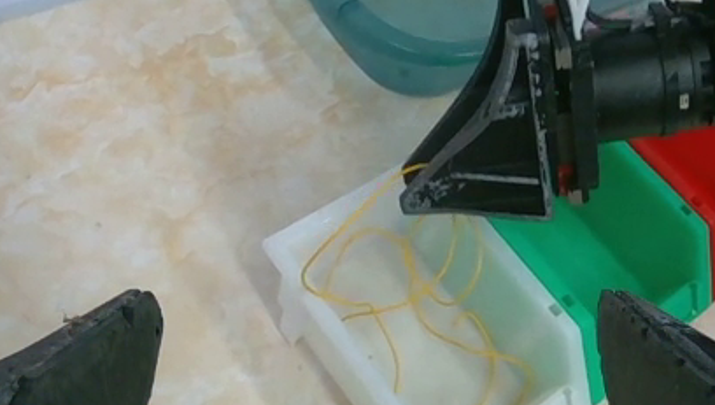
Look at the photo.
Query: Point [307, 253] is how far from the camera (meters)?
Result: Looks like 0.433m.
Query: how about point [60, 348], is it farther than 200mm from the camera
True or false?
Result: False.
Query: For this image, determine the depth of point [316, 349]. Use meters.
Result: 0.453m.
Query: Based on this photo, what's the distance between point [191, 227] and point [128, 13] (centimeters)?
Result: 19.3cm or so.
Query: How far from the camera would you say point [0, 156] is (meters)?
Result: The depth is 0.507m.
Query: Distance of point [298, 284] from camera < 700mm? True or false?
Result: True.
